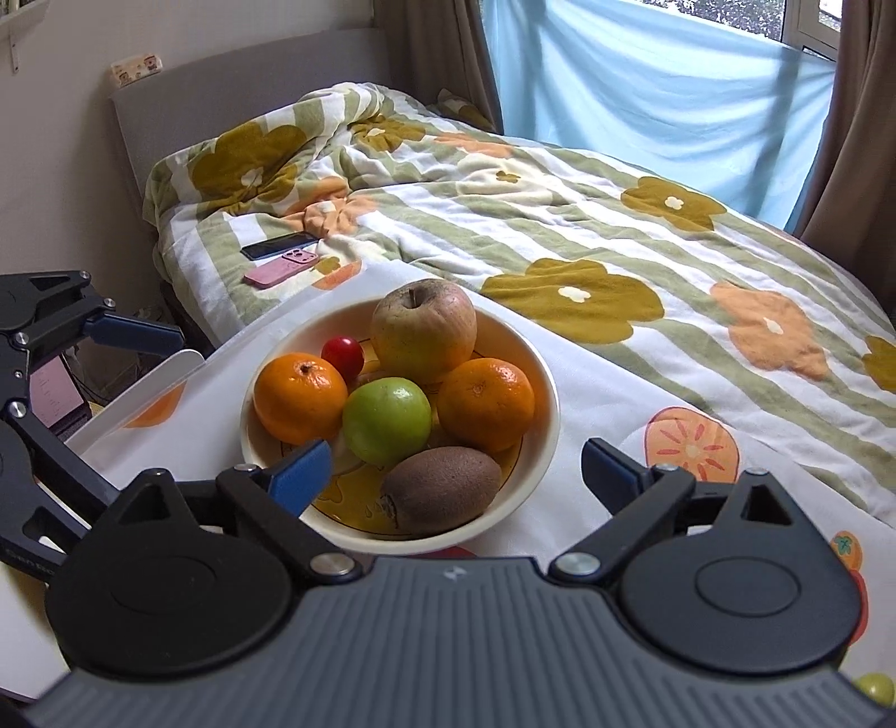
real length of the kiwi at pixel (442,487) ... 6.3 cm
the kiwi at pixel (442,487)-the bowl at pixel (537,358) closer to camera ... The kiwi
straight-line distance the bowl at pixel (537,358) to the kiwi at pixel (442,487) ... 11.3 cm
